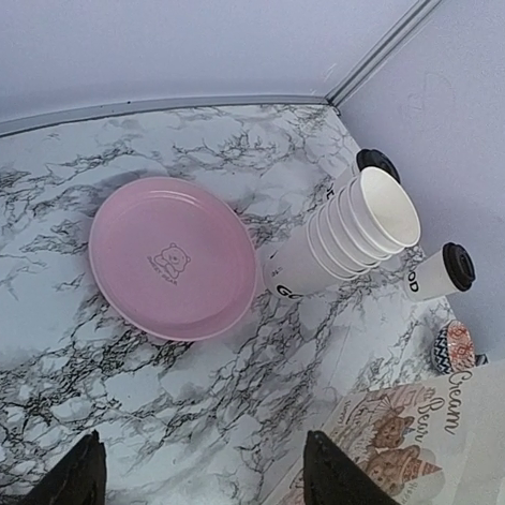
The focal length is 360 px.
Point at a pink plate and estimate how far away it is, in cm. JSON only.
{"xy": [174, 256], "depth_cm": 41.7}
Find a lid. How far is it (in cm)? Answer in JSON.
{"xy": [457, 260], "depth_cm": 49.5}
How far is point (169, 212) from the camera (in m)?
0.433
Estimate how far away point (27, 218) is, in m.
0.366
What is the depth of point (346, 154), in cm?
68.4
